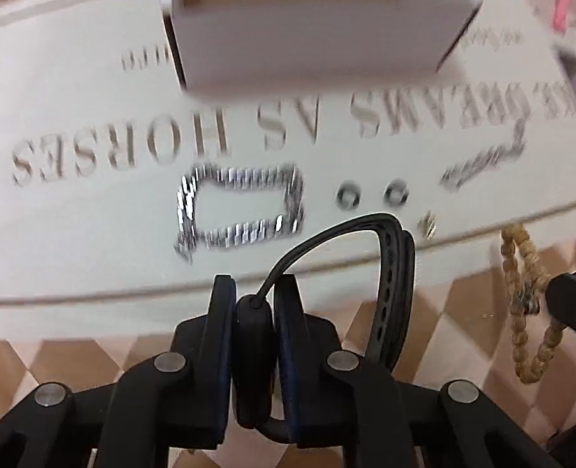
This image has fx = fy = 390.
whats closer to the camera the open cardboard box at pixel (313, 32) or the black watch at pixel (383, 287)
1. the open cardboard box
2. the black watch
2. the black watch
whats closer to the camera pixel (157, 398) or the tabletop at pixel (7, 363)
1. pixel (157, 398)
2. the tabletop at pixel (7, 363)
1. pixel (157, 398)
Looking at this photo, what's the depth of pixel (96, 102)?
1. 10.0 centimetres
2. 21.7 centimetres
2. 21.7 centimetres
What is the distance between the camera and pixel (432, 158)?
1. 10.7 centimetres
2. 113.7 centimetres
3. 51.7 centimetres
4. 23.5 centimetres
4. 23.5 centimetres
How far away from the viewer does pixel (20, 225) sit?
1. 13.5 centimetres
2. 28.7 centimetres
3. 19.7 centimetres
3. 19.7 centimetres
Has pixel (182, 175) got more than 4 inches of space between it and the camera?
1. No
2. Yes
2. Yes
